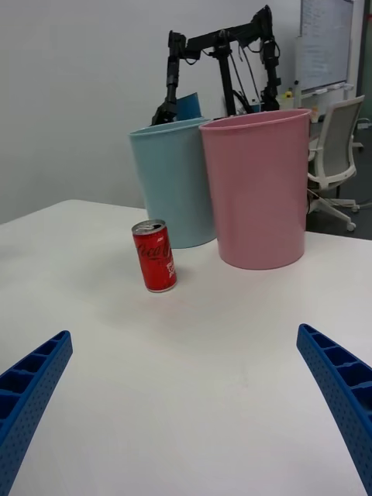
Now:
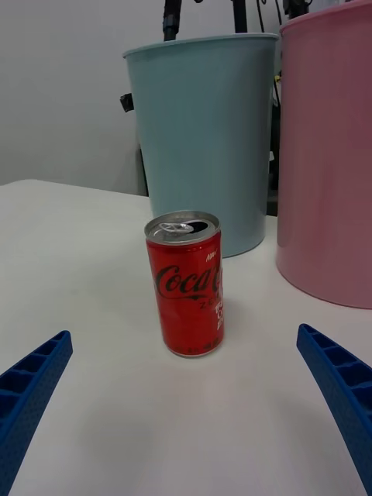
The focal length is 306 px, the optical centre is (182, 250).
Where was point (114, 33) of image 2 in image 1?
[135, 73]
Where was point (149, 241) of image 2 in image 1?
[133, 234]
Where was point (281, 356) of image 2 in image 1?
[201, 290]
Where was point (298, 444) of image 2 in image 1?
[194, 319]
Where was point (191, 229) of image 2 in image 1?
[153, 227]
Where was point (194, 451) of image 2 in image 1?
[150, 322]
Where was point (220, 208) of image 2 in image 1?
[184, 218]
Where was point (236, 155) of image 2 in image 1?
[189, 188]
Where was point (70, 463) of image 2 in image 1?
[98, 327]
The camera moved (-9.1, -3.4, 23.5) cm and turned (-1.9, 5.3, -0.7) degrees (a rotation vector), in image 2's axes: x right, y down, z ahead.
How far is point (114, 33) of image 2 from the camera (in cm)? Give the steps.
In image 1: (135, 73)
Lens distortion: too large to triangulate
Estimated depth ≈ 158.2 cm
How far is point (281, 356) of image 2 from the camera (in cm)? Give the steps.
In image 1: (201, 290)
Lens distortion: small
With the camera's turn undone = (201, 290) rotated by (1.9, -5.3, 0.7) degrees = (172, 280)
Parallax in x = 172 - 281 = -109 px
Pixels from centre = 172 - 182 = -10 px
Depth = (focal length * move right - pixels from centre * move ahead) / parallax = (306 * (-9.1) - (-10) * 23.5) / (-109) = (-2784.6 - (-235)) / (-109) = -2549.6 / (-109) = 23.4 cm
